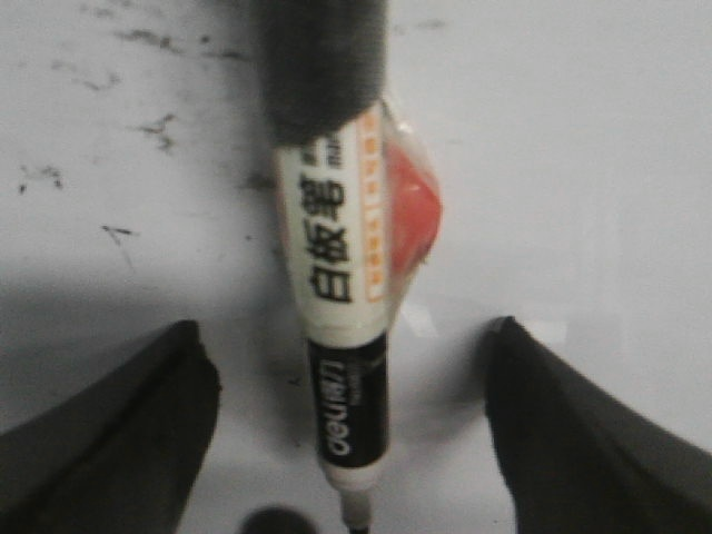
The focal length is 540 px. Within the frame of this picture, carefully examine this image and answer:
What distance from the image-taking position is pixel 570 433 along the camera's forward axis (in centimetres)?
8.1

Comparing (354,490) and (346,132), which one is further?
(354,490)

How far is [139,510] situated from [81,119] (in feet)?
0.217

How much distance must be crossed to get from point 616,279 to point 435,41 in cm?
6.3

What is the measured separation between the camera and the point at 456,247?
0.110 metres

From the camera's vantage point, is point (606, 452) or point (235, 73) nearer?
point (606, 452)

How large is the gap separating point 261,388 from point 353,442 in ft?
0.098

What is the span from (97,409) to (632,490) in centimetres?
7.2

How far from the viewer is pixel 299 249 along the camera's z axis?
84 millimetres

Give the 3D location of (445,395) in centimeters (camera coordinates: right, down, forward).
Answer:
(2.0, 3.5, 12.7)

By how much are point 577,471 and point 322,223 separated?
5.1cm

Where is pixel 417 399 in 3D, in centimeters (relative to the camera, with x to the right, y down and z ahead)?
(1.4, 3.7, 12.7)

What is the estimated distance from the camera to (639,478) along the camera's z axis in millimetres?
65

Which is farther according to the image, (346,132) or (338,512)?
(338,512)

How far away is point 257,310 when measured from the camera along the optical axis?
0.115 m

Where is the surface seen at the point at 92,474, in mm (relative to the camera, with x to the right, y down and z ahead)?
(-33, 29, 69)

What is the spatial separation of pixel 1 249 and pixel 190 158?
44mm

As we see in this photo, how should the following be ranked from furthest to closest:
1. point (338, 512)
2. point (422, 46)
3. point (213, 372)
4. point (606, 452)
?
1. point (338, 512)
2. point (213, 372)
3. point (422, 46)
4. point (606, 452)

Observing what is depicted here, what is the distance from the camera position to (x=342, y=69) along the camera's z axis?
7.0cm

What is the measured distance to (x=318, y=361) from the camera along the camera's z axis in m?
0.094

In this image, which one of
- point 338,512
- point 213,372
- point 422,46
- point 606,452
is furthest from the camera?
point 338,512

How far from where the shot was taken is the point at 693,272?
0.114 metres

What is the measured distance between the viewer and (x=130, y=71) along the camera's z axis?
3.72 inches
